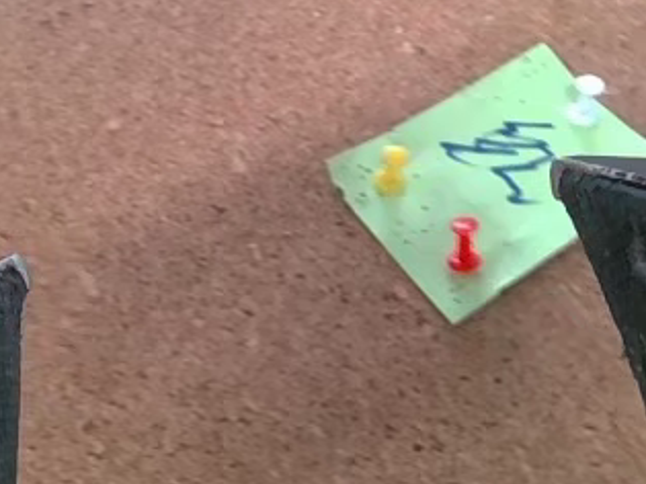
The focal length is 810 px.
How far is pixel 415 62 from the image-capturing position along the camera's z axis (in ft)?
0.780

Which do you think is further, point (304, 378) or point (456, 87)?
point (456, 87)

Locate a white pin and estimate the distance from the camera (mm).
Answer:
[583, 93], 239 mm

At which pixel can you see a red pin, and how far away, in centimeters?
[464, 247], 20.8 centimeters

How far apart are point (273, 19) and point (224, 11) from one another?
0.015m

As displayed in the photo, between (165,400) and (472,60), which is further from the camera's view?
(472,60)

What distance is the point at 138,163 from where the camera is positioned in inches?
8.30

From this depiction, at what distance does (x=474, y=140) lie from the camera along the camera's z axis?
0.227 metres

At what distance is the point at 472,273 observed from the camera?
0.208 m

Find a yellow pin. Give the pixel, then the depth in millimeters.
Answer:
(394, 169), 218 millimeters

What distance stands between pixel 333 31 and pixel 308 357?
0.102 m

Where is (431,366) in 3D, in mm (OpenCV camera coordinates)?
(25, 29, 196)

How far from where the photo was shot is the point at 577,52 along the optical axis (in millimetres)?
247

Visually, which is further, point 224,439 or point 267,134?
point 267,134

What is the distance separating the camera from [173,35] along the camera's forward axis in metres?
0.232

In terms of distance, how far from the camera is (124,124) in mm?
216

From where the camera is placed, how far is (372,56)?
0.778 ft

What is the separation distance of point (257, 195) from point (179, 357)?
0.048m

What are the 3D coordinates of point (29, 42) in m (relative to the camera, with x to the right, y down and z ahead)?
(-0.086, -0.059, 0.226)

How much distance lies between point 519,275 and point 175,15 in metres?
0.123
